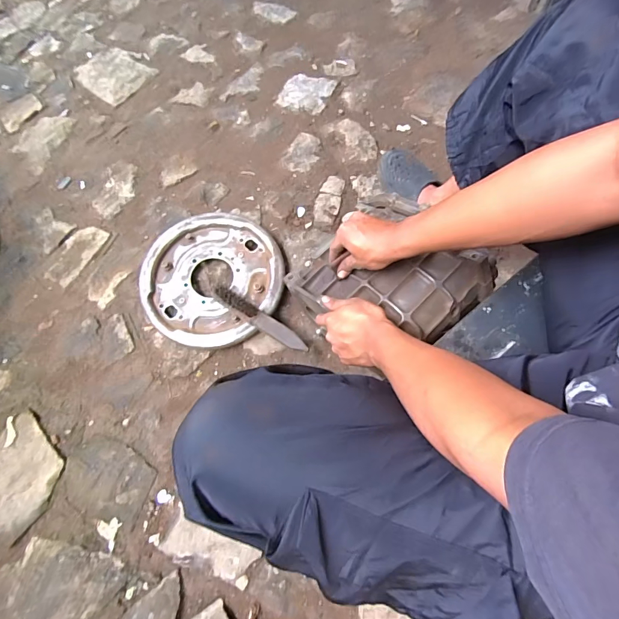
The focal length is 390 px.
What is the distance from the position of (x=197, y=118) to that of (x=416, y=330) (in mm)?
828

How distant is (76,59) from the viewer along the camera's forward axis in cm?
109.4

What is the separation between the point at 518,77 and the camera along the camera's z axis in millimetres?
444

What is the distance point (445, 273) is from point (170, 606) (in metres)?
0.688

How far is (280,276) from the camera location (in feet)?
2.592

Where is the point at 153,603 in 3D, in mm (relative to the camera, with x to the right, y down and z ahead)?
(-251, 472, 622)

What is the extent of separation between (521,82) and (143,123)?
3.018ft

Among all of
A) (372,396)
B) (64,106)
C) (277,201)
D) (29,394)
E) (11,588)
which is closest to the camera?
(372,396)

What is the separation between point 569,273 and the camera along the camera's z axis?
0.486 m

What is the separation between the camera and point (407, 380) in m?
0.364

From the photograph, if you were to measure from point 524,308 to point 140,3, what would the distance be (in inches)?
53.79

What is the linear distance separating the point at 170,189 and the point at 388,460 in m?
0.854

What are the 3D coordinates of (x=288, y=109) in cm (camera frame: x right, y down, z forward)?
(-5.6, -52.7, 102.0)

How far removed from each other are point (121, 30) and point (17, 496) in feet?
4.047

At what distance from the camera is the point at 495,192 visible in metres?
0.398

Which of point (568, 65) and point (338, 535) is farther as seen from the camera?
point (568, 65)

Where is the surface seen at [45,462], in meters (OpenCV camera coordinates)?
(-0.479, 0.278, 0.703)

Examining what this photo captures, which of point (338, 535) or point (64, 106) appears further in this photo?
point (64, 106)

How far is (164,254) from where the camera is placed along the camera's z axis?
0.830 m

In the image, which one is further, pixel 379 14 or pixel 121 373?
pixel 379 14

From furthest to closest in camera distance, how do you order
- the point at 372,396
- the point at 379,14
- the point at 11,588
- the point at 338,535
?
the point at 379,14 > the point at 11,588 > the point at 372,396 > the point at 338,535

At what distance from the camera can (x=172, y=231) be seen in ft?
2.744

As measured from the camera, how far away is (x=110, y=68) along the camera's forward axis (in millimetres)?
1070
